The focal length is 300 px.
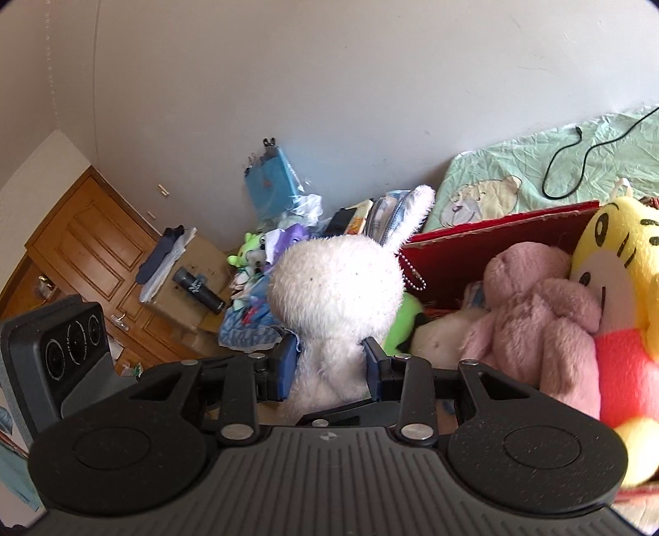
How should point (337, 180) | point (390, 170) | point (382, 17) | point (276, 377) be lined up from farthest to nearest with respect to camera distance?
point (337, 180) → point (390, 170) → point (382, 17) → point (276, 377)

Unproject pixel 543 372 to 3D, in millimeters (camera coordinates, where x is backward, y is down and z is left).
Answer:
(-125, 54, -110)

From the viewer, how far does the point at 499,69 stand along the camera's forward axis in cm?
41.1

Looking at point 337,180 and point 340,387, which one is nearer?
point 340,387

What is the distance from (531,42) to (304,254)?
55.5 cm

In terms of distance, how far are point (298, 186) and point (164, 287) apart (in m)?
0.65

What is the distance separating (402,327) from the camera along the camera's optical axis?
248 millimetres

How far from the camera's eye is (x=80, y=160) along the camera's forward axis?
181.3cm

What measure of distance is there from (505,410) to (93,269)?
2663 millimetres

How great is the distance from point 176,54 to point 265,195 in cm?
56.7

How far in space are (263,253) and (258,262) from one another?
3.7 centimetres

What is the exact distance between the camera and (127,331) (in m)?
2.05

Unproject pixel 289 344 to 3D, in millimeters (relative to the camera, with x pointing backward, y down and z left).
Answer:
(-122, 31, 17)

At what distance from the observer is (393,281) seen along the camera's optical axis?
0.462 ft

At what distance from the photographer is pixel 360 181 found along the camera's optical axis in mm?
826

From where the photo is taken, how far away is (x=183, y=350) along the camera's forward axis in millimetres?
2291

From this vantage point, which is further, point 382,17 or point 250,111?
point 250,111

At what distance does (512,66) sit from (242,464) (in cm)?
62.8

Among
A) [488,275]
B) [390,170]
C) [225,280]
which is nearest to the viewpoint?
[488,275]

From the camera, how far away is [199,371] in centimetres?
8.3

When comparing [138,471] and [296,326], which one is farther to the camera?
[296,326]

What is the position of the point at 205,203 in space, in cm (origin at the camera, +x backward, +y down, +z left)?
(-138.3, -30.7, 60.3)

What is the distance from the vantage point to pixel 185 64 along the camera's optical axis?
2.368 ft
